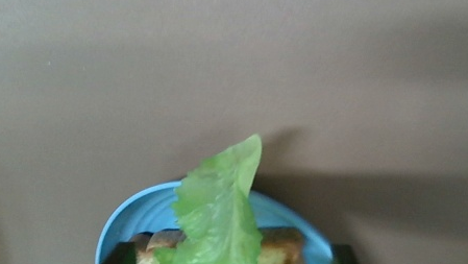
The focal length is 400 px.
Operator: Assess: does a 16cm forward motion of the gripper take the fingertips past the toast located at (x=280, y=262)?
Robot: Yes.
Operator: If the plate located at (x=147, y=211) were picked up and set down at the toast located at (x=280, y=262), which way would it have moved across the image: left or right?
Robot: Right.
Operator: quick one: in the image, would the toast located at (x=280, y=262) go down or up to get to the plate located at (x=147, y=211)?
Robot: Up.
